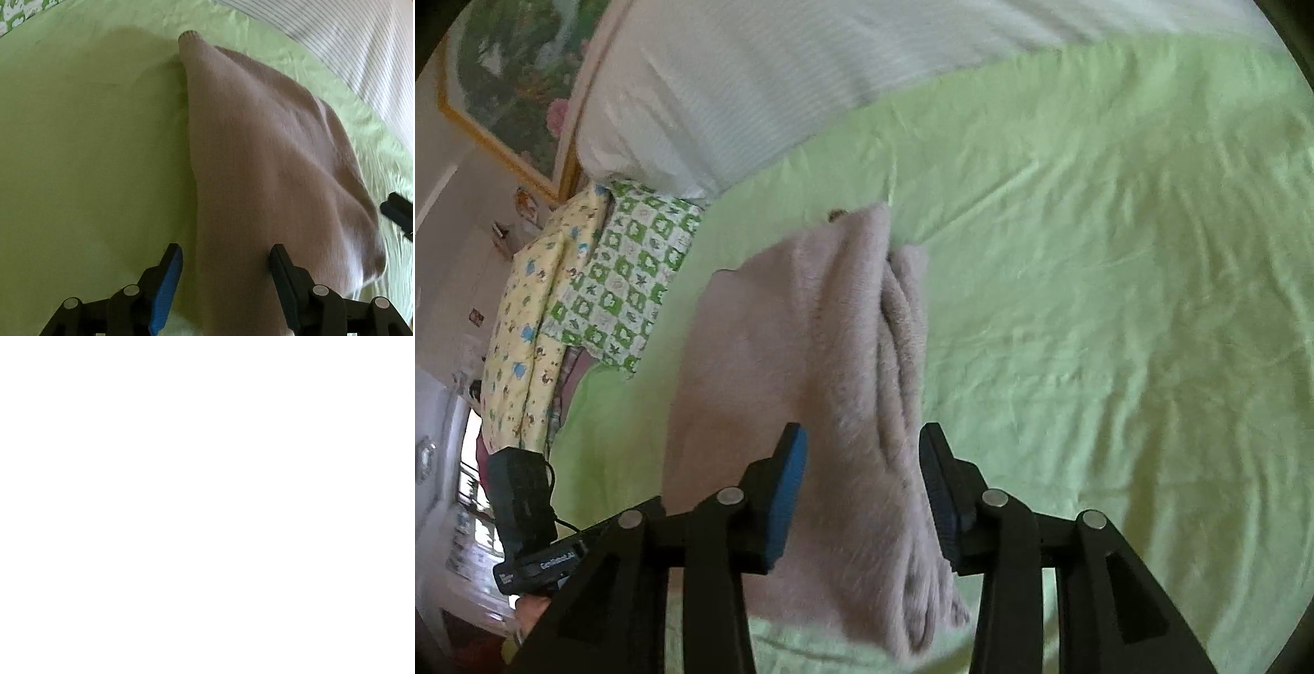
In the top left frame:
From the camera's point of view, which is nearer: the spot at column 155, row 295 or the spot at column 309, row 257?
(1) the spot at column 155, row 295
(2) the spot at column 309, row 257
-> 1
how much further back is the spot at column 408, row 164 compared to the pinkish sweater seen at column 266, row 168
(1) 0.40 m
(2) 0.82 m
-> 1
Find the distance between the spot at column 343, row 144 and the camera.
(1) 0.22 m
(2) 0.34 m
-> 1
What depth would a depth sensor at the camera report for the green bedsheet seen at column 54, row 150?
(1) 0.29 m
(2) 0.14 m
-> 2
